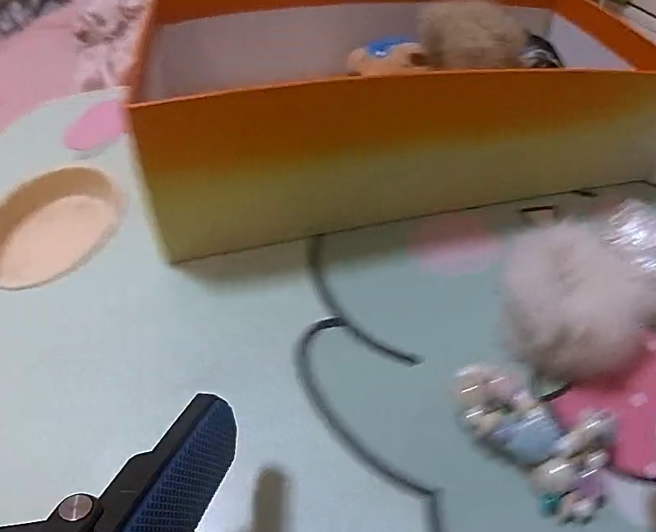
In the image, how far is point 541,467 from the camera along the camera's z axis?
12.5 cm

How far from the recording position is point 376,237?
19.6 cm

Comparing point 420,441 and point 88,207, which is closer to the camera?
point 420,441

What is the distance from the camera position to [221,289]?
180 millimetres

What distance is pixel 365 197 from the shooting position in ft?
0.609

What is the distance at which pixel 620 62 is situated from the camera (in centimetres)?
22.2

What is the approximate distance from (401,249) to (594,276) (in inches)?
2.88

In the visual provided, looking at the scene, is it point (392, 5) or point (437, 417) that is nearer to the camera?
point (437, 417)

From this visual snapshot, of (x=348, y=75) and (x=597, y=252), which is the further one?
(x=348, y=75)

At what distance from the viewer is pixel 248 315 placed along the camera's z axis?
172 mm

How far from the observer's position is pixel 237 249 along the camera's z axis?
19.0 centimetres

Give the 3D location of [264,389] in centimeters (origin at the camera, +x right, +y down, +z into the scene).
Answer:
(-2.0, 3.7, 15.2)

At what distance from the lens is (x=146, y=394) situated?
0.493 feet

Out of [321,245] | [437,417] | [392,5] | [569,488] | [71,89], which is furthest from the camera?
[71,89]

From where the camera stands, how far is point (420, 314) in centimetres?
17.0

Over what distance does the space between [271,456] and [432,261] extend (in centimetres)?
9.4

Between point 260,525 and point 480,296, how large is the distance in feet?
0.354

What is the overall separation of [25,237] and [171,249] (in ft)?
0.319

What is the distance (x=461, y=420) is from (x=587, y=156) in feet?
0.436

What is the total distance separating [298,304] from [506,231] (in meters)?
0.090

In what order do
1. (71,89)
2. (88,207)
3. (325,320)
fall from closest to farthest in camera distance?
1. (325,320)
2. (88,207)
3. (71,89)

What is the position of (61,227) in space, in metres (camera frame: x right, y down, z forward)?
(-0.128, -0.017, 0.217)

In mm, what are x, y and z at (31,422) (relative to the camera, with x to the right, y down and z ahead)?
(-100, 50, 141)
